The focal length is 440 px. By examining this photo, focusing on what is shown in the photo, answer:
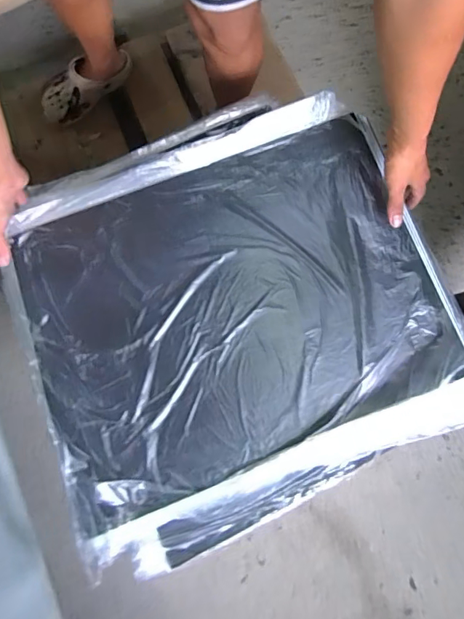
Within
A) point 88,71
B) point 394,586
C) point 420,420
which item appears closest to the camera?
point 420,420

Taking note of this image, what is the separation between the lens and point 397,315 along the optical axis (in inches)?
22.30

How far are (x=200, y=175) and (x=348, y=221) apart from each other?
21.0 centimetres

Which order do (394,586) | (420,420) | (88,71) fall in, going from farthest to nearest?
(394,586) > (88,71) > (420,420)

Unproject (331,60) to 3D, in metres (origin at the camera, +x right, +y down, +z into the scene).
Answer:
(0.293, -0.737, 1.159)

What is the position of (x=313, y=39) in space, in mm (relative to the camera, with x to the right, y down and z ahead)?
(242, -807, 1162)

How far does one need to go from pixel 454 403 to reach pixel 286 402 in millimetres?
204

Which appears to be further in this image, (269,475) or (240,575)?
(240,575)

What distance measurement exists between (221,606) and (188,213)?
94.0cm

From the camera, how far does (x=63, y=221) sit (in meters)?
0.594

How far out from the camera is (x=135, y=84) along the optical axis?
99.2 centimetres

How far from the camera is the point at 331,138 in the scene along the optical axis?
0.566m

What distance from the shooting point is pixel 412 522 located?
1.102 m

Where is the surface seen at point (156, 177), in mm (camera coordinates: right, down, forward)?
(-104, -184, 581)

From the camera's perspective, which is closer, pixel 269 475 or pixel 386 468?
pixel 269 475

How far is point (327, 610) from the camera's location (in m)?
1.108

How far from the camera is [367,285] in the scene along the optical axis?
56.8 centimetres

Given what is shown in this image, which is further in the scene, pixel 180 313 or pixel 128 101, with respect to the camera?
pixel 128 101

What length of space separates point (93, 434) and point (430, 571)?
906 millimetres

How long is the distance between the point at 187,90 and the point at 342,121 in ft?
1.872

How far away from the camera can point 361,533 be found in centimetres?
111.5

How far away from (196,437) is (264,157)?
36.7 cm

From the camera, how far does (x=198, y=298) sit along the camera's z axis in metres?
0.573
